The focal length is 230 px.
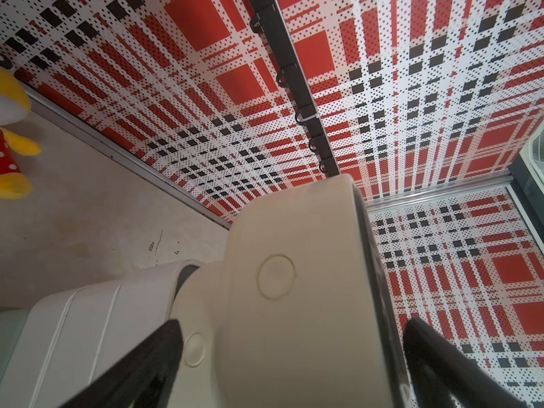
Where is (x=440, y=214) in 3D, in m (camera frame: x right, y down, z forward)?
(0.555, 0.031, 0.704)

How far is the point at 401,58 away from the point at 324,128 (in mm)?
191

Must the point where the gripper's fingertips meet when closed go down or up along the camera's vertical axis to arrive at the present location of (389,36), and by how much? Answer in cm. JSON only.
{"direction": "up", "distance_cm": 30.0}

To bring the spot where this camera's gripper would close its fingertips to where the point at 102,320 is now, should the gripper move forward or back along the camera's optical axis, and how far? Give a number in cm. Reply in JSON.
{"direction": "forward", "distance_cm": 10.5}

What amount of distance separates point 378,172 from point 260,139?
1.172ft

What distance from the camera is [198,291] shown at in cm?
16.9

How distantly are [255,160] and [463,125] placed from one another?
1.701 feet

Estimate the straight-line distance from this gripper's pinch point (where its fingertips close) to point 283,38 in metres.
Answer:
0.36

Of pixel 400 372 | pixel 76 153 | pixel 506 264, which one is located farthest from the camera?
pixel 506 264

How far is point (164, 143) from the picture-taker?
2.015 ft

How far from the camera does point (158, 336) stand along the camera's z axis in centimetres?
8.7

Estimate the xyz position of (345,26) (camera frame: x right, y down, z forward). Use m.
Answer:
(0.113, -0.255, 0.339)

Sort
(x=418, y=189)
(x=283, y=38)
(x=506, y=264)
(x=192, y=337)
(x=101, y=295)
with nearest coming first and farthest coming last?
(x=192, y=337)
(x=101, y=295)
(x=283, y=38)
(x=506, y=264)
(x=418, y=189)

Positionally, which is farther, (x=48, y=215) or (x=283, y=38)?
(x=48, y=215)

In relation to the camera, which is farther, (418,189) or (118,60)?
(418,189)

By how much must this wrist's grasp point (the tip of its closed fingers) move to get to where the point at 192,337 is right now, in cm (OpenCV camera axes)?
(-6.0, 3.3, 6.2)

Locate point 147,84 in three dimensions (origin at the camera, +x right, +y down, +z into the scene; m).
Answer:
(-0.239, -0.218, 0.466)

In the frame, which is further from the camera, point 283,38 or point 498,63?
point 498,63

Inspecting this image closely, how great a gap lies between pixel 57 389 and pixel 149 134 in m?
0.51

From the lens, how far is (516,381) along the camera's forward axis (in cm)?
48.6

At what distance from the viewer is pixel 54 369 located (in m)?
0.20

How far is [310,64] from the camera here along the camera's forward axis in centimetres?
39.5

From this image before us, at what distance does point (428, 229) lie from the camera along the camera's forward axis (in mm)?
704

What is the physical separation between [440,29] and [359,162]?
31.9 cm

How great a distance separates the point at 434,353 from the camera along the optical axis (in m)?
0.07

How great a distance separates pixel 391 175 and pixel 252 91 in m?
0.47

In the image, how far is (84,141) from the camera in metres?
0.52
